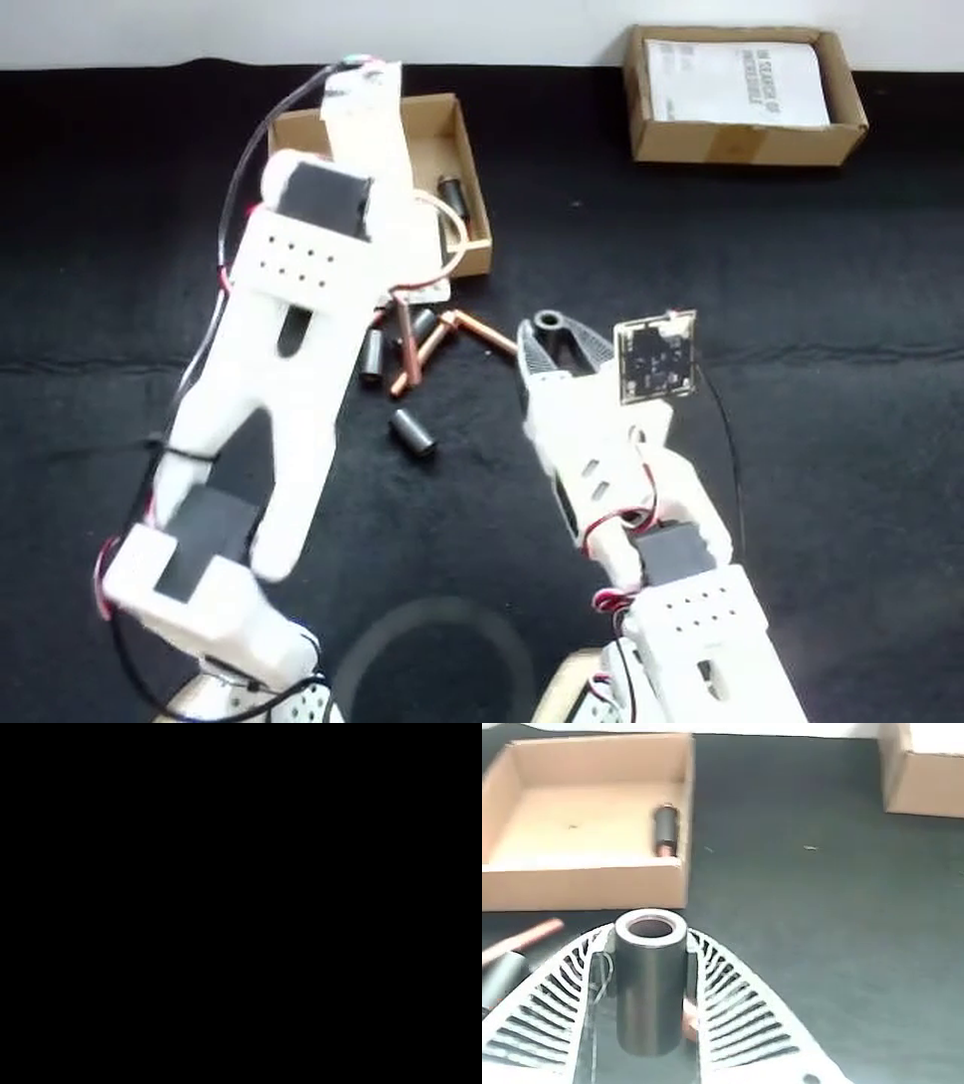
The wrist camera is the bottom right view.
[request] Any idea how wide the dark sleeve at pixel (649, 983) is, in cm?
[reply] The dark sleeve at pixel (649, 983) has a width of 1.9cm.
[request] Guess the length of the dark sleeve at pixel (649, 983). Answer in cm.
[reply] Physically, the dark sleeve at pixel (649, 983) is about 4.1cm in length.
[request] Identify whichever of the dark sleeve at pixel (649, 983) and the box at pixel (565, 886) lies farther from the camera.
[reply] Given the dark sleeve at pixel (649, 983) and the box at pixel (565, 886), the farther one from the lens is the box.
